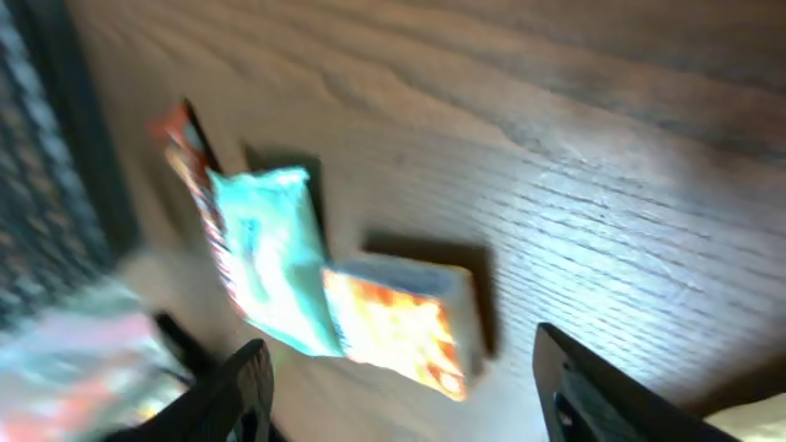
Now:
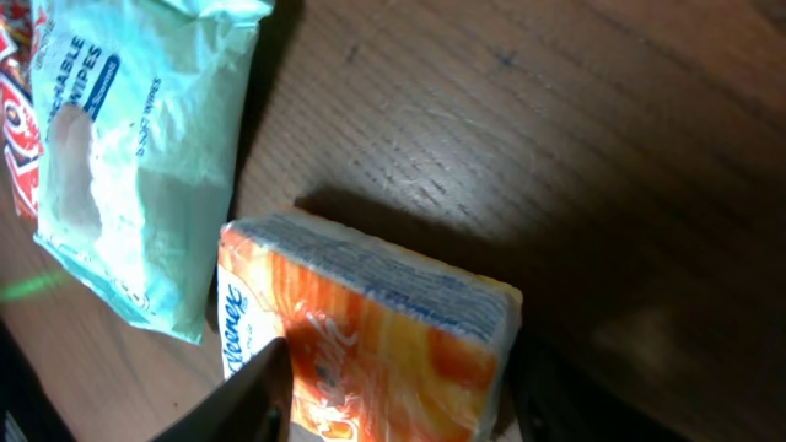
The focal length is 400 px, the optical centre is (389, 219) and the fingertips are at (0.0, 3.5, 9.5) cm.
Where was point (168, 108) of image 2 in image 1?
[282, 234]
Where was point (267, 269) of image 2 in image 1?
[347, 288]
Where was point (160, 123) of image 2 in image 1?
[281, 241]
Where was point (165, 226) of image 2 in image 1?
[302, 290]
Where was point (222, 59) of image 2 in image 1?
[295, 204]
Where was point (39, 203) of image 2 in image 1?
[242, 299]
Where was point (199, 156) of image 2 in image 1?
[302, 249]
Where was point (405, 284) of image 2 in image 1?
[406, 279]
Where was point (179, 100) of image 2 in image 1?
[286, 228]
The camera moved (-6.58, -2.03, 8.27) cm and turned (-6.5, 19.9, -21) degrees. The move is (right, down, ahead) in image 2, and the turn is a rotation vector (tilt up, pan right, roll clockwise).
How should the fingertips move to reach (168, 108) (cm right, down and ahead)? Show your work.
Same point in image 1: (282, 234)
Lens distortion: small
Without the rotation = (282, 234) rotated by (6.5, -19.9, 21) degrees = (123, 112)
Shift in x = 123 - 168 = -45 px
Pixels from centre = 123 - 389 = -266 px
Depth = (focal length * move right - pixels from centre * move ahead) / shift = (400 * (-6.58) - (-266) * 8.27) / (-45) = (-2632 - (-2199.82)) / (-45) = -432.18 / (-45) = 9.6 cm
Right of the camera = (x - centre x) * depth / focal length = (168 - 389) * 9.6 / 400 = -5.3 cm
Down from the camera = (y - centre y) * depth / focal length = (108 - 219) * 9.6 / 400 = -2.7 cm
From the fingertips = (right, down, depth) - fingertips = (-5.3, -2.7, 9.6) - (0.0, 3.5, 9.5) = (-5.3, -6.2, 0.1) cm
If I closed now, would that point be between the fingertips? no
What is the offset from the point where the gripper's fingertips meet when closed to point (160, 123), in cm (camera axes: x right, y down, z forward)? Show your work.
Same point in image 1: (281, 241)
Lens distortion: small
Without the rotation = (281, 241) rotated by (6.5, -19.9, 21) degrees = (119, 120)
Shift in x = 119 - 160 = -41 px
Pixels from centre = 119 - 389 = -270 px
Depth = (focal length * move right - pixels from centre * move ahead) / shift = (400 * (-6.58) - (-270) * 8.27) / (-41) = (-2632 - (-2232.9)) / (-41) = -399.1 / (-41) = 9.7 cm
Right of the camera = (x - centre x) * depth / focal length = (160 - 389) * 9.7 / 400 = -5.6 cm
Down from the camera = (y - centre y) * depth / focal length = (123 - 219) * 9.7 / 400 = -2.3 cm
From the fingertips = (right, down, depth) - fingertips = (-5.6, -2.3, 9.7) - (0.0, 3.5, 9.5) = (-5.6, -5.8, 0.2) cm
If I closed now, would that point be between the fingertips? no
